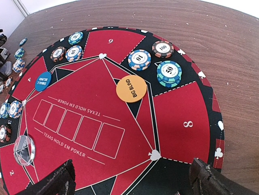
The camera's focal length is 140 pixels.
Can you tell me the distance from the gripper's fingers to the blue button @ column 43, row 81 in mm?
266
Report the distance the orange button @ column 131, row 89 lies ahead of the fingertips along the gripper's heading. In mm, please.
140
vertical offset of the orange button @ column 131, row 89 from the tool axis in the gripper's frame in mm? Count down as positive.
-10
